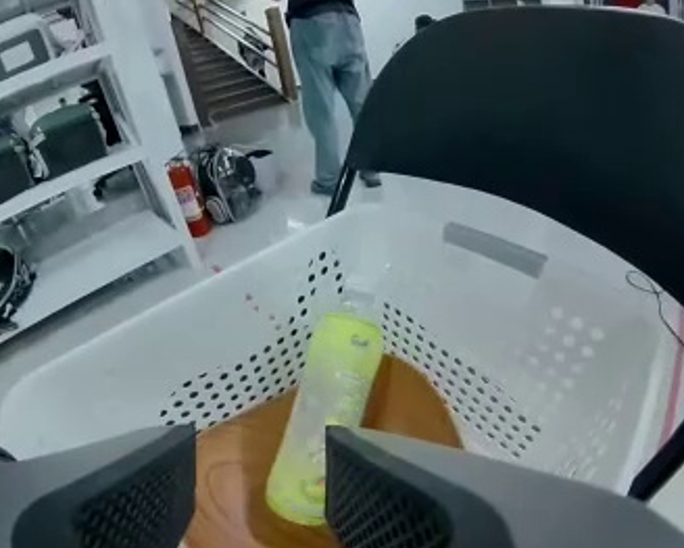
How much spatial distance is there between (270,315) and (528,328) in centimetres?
20.4

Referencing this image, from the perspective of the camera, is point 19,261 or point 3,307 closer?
point 3,307

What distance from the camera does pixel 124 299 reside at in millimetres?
1216

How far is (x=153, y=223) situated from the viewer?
1.44m

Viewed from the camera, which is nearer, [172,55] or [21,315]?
[21,315]

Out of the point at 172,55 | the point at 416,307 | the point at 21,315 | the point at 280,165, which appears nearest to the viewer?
the point at 416,307

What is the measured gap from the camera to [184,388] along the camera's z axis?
23.1cm

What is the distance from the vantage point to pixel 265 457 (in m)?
0.28

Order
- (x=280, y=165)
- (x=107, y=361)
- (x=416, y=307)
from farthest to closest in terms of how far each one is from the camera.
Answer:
(x=280, y=165)
(x=416, y=307)
(x=107, y=361)

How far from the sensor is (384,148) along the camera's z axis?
37.1cm

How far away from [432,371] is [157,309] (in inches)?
10.60

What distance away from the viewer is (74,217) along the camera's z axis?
4.721 feet

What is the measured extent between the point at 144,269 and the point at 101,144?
0.67m

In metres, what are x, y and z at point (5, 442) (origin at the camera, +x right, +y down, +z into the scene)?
(-0.182, 0.100, 0.100)

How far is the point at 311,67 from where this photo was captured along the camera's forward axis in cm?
141.2

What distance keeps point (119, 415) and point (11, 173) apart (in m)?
1.27

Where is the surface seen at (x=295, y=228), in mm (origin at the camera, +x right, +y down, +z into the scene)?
(-233, -234, 1590)

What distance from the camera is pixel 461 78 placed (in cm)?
28.9

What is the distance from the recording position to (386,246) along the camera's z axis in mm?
306

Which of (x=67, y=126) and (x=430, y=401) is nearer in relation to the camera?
(x=430, y=401)

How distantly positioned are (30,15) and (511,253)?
153.6 cm

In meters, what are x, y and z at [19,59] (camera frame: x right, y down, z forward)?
(-1.080, -0.797, 0.611)

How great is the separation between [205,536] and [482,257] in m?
0.32
